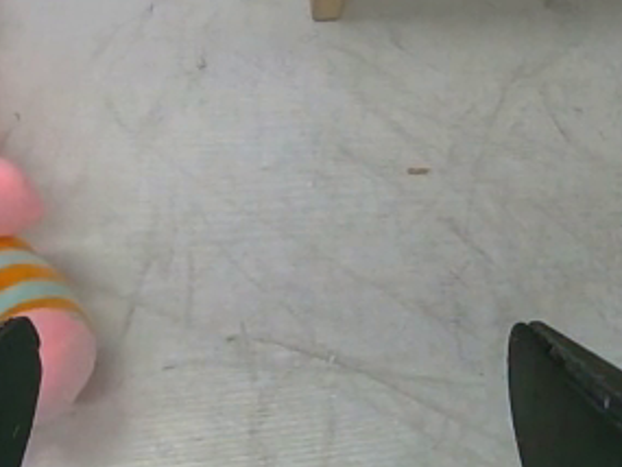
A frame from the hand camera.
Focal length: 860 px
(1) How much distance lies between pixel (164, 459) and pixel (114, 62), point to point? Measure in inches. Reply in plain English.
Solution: My estimate is 8.0 inches.
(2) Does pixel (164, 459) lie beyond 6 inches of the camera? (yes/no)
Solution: yes
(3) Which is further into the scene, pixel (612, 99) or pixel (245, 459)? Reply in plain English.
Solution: The farther one is pixel (612, 99).
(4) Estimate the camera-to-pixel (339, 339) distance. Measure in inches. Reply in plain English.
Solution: 15.4 inches.
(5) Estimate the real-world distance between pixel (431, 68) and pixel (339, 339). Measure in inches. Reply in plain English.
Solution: I'd say 6.0 inches.
